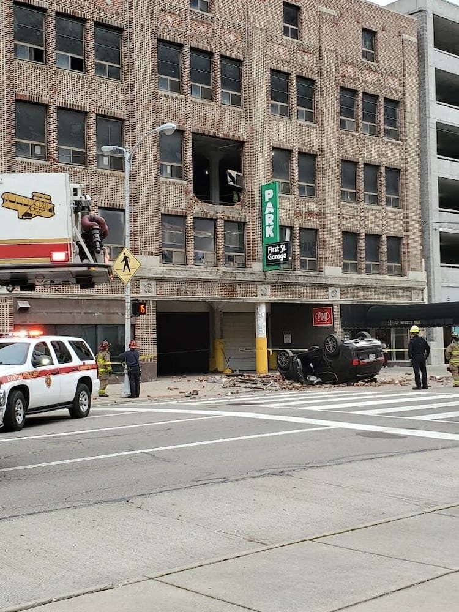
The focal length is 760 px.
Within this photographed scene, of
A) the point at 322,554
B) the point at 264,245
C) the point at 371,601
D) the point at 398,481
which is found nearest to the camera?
the point at 371,601

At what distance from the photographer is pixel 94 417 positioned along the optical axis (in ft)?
57.0

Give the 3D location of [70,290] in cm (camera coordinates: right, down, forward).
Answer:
(-622, -61, 2997)

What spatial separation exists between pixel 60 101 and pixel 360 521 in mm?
26188

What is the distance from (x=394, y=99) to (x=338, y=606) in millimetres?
41586

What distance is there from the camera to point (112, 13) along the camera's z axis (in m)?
31.9

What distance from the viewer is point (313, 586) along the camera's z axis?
5.11 m

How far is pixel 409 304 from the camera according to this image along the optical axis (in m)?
41.3

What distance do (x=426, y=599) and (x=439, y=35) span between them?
49120 millimetres

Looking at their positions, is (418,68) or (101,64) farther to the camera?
(418,68)

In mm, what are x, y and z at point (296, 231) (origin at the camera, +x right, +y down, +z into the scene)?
(3303, -3695, 37688)

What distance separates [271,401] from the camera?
20.0m

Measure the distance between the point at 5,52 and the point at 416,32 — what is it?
26316 millimetres

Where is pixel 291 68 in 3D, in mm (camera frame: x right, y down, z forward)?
(3107, -11863, 38250)

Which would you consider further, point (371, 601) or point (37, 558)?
point (37, 558)

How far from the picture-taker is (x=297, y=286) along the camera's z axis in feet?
124

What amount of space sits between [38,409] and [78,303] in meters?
15.1

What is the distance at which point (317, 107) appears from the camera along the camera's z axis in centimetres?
3922

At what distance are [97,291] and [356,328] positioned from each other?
51.8 ft

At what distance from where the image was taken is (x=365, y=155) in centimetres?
4138

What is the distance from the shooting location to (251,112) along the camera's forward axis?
36.1m

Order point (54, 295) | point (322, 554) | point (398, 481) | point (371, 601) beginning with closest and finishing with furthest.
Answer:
1. point (371, 601)
2. point (322, 554)
3. point (398, 481)
4. point (54, 295)

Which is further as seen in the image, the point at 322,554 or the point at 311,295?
the point at 311,295
